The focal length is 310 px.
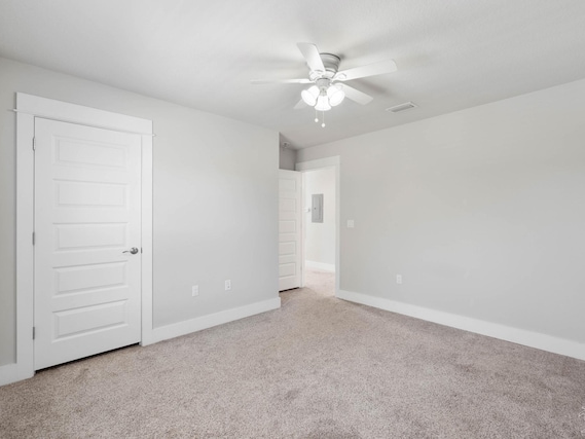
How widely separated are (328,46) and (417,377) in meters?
2.58

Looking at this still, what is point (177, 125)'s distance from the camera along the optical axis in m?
3.40

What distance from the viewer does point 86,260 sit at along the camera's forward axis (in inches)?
113

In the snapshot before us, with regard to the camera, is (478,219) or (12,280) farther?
(478,219)

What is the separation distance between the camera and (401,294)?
400cm

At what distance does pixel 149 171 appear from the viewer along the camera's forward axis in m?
3.19

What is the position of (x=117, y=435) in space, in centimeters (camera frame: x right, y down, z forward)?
(-102, 127, 187)

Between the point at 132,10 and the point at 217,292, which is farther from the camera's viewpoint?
the point at 217,292

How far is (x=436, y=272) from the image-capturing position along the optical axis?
365cm

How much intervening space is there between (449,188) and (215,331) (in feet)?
10.3

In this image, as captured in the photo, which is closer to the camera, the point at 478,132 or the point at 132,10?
the point at 132,10

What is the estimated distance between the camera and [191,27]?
2010mm

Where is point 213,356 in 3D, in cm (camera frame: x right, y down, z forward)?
(-72, 126, 289)

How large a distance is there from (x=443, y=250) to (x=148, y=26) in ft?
11.5

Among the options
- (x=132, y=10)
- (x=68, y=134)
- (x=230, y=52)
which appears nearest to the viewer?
(x=132, y=10)

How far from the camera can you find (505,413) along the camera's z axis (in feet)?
6.35

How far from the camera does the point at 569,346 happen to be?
2.68 metres

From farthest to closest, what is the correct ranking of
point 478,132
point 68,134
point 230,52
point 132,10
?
point 478,132
point 68,134
point 230,52
point 132,10

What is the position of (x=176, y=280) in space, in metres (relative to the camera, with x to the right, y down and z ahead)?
(-1.25, 0.66, 3.41)

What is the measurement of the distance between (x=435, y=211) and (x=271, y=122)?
91.1 inches

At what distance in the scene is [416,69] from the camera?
8.09 ft

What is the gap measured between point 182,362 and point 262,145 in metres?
2.73

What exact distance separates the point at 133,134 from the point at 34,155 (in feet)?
2.61
